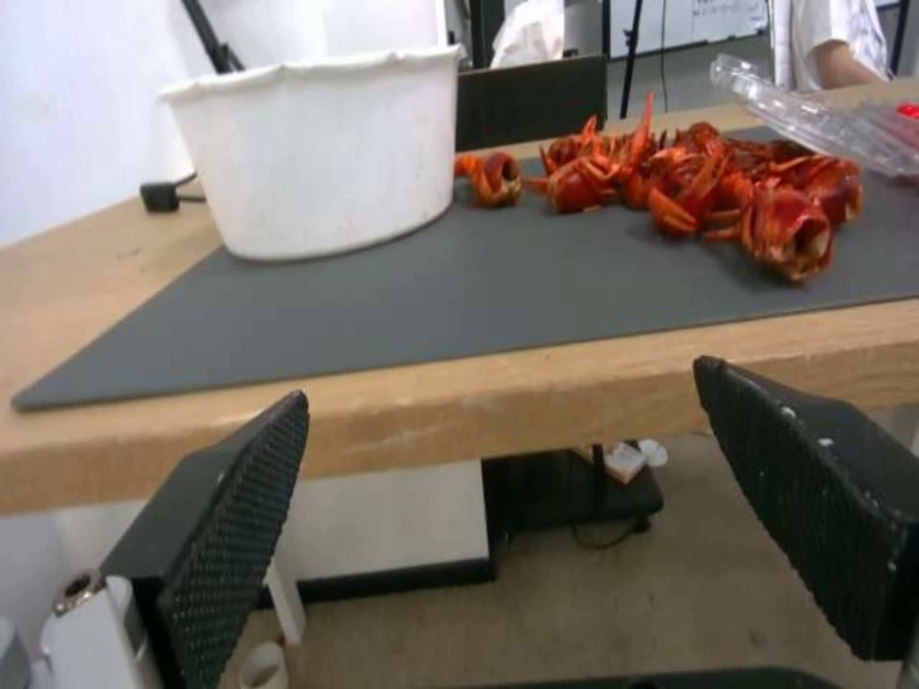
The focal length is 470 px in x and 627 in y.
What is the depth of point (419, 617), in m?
1.011
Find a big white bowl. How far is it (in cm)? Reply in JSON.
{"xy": [324, 156], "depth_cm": 28.0}
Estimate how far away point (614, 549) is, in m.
1.118
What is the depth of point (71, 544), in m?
0.982
